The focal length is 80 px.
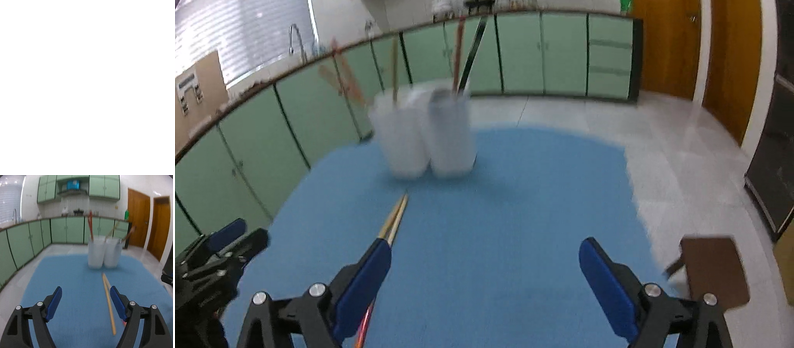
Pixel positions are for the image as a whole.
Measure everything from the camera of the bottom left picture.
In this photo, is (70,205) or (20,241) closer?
(20,241)

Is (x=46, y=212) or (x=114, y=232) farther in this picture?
(x=46, y=212)

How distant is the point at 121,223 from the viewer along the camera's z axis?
1675 millimetres

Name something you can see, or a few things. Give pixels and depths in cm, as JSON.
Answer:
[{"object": "blue mat", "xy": [72, 294], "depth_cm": 22.9}]

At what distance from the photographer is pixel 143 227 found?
2.021 m

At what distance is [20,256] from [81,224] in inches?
58.63

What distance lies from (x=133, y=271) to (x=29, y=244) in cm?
156.3

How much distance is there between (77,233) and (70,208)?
930 millimetres

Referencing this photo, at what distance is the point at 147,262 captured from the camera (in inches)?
58.93

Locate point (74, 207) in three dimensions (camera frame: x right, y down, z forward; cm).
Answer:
(-33.3, -159.0, 202.4)

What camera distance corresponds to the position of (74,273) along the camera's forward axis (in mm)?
316

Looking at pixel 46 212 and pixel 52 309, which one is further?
pixel 46 212

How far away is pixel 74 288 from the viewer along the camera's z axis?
25.2cm

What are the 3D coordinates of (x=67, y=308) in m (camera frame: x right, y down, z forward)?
(-0.051, 0.124, 0.186)

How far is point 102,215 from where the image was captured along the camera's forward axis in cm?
207.8

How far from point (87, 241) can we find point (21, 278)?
1663mm

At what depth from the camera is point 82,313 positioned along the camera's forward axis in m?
0.178

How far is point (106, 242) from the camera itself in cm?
29.8
